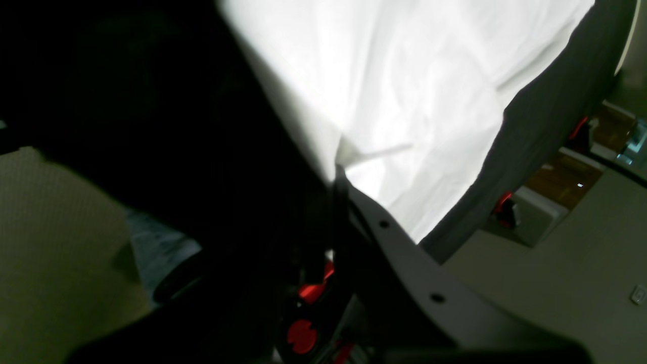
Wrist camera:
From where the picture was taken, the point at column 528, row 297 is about 1.39 meters away.
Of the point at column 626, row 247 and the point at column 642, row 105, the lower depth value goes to the point at column 642, row 105.
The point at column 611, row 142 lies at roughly 1.47 meters from the camera.
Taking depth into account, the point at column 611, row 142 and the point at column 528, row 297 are 0.95 meters apart.
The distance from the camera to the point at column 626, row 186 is 1.60 meters.
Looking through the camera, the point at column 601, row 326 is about 1.28 meters away.
